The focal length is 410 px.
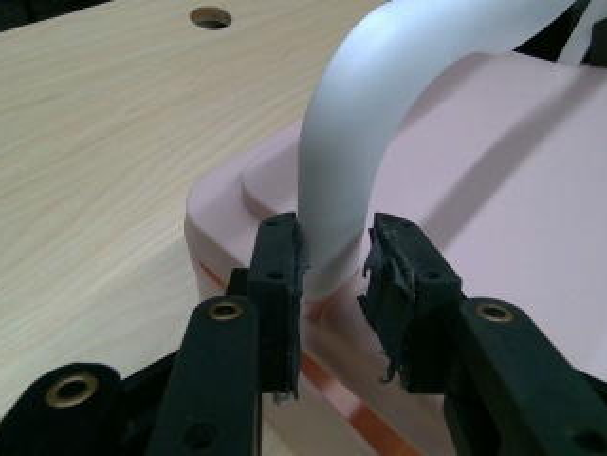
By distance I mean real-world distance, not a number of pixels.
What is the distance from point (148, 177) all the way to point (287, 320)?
304mm

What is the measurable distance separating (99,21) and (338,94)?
486 millimetres

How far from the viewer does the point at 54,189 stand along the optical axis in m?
0.324

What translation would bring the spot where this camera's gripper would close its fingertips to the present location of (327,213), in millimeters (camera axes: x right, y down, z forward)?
(-3, -11, -20)

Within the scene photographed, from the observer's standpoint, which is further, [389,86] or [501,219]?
[501,219]

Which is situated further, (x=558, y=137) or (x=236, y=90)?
(x=236, y=90)

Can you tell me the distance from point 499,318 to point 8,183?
367 mm

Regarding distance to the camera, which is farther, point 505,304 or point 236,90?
point 236,90

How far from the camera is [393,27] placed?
76mm

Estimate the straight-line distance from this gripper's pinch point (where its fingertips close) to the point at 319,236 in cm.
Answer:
1.6

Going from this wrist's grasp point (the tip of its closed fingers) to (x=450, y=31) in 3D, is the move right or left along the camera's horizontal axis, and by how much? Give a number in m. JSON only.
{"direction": "right", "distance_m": 0.019}

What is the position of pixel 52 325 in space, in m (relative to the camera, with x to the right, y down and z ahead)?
(-0.165, 0.064, 0.267)

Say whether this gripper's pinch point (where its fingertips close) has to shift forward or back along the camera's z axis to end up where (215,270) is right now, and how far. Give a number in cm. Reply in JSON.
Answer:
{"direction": "forward", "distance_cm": 5.2}

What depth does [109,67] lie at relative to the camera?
1.358 feet

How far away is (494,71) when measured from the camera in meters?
0.206

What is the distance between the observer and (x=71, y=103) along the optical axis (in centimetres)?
37.7

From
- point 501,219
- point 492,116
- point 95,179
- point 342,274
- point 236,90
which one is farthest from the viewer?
point 236,90

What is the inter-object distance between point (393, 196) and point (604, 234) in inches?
2.99

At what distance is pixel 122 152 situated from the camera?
0.356 metres

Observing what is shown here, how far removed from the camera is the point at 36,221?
30.6cm

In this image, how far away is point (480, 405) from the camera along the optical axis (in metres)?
0.070

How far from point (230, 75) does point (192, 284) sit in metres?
0.248

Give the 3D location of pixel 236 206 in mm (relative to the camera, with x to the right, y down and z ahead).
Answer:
(-27, -9, 164)

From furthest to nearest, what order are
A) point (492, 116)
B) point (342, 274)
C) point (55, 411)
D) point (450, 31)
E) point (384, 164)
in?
point (492, 116) > point (384, 164) > point (342, 274) > point (450, 31) > point (55, 411)

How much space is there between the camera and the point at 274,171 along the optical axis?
16.6 cm

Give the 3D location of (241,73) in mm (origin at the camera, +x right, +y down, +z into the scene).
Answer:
(-67, -168, 446)
